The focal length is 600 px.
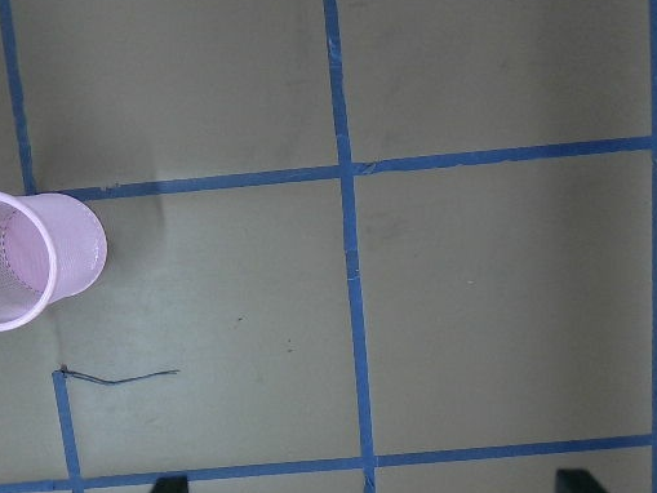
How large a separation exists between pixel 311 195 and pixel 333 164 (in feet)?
0.096

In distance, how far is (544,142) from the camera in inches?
18.22

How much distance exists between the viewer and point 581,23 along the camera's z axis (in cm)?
45.3

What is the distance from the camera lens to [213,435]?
1.614ft

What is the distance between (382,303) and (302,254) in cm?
7.5

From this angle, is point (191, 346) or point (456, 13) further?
point (191, 346)

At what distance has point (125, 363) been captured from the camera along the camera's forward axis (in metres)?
0.485

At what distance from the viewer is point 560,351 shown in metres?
0.481

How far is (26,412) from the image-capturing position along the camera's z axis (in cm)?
49.1

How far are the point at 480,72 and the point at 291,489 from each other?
36.7 centimetres

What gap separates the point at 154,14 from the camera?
45.4 centimetres

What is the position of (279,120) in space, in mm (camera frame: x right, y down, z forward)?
(-37, -96, 462)

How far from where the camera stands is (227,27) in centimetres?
45.5

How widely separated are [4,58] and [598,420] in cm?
54.8

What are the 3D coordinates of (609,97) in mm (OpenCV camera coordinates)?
(212, -112, 459)

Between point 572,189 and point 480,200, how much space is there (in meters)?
0.071

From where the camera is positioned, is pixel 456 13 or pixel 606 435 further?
pixel 606 435

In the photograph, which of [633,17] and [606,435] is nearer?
[633,17]

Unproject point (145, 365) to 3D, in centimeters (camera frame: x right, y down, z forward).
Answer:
(-14.9, 9.7, 48.5)

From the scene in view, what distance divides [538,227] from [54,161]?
1.245 ft

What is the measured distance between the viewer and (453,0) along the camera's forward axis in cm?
45.2
